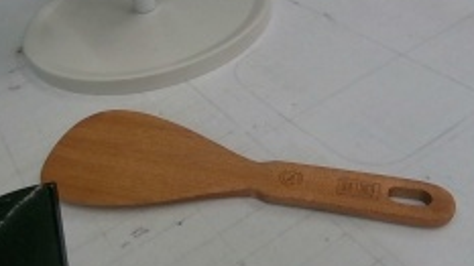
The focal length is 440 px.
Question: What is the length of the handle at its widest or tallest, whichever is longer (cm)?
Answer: 9.3 centimetres

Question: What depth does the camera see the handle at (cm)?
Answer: 21.0 centimetres

